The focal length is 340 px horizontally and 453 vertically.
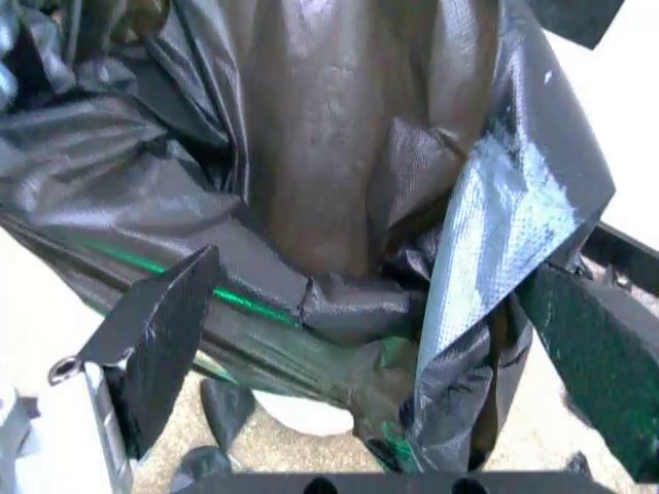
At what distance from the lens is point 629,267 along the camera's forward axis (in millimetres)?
481

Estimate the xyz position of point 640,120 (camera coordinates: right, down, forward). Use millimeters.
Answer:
(370, -111, 386)

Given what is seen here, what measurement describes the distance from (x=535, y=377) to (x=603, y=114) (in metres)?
0.26

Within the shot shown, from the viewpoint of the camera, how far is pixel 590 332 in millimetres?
82

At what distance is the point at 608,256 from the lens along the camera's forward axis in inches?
19.19

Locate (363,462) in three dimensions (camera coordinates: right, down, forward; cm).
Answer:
(4.1, 17.2, 35.4)

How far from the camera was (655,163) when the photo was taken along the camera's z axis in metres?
0.40

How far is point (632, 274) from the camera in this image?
48.3 centimetres

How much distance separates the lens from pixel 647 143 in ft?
1.29

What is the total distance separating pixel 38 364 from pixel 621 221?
0.74 m

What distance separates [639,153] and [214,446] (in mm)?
559

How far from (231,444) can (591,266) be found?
0.54m

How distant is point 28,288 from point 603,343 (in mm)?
540

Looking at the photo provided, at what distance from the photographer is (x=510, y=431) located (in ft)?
1.25

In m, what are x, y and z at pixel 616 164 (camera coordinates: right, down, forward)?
(0.373, -0.080, 0.421)

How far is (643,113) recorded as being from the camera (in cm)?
38.2

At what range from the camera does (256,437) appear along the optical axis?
13.99 inches
